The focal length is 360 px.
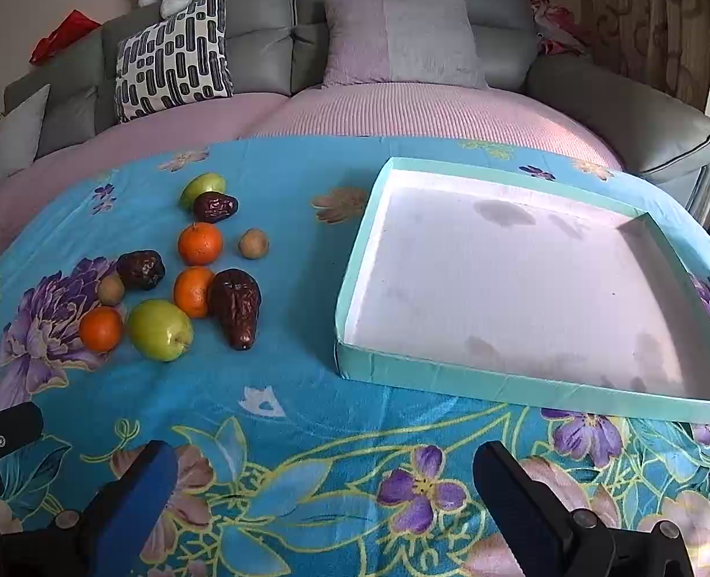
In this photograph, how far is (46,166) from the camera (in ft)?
2.404

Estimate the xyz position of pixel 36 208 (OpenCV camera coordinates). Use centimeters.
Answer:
(-77.4, -24.2, 59.8)

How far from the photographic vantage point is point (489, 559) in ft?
0.366

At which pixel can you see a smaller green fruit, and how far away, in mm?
[204, 189], 341 mm

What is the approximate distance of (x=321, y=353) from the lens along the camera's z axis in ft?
0.666

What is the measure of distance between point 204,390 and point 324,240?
0.509 ft

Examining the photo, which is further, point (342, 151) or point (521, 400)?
point (342, 151)

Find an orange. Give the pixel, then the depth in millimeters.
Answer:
(101, 328), 201 millimeters

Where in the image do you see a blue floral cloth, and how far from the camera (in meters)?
(301, 384), 0.187 meters

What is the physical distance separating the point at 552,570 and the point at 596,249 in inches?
11.92

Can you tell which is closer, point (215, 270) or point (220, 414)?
point (220, 414)

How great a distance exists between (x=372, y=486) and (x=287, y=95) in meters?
1.118

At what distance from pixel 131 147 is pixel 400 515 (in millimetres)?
811

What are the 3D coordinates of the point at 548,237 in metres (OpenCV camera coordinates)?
(0.173, -0.051, 0.282)

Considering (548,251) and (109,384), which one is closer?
(109,384)

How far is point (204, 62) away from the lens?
0.790 metres

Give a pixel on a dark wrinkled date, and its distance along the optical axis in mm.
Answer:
(235, 306), 208 mm

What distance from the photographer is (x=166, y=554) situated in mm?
111

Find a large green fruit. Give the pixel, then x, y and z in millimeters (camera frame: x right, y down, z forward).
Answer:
(160, 329), at (-117, 22, 189)

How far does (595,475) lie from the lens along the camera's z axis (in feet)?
0.442

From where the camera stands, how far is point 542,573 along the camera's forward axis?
0.053 m

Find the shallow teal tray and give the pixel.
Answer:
[525, 387]

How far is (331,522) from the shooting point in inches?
5.11
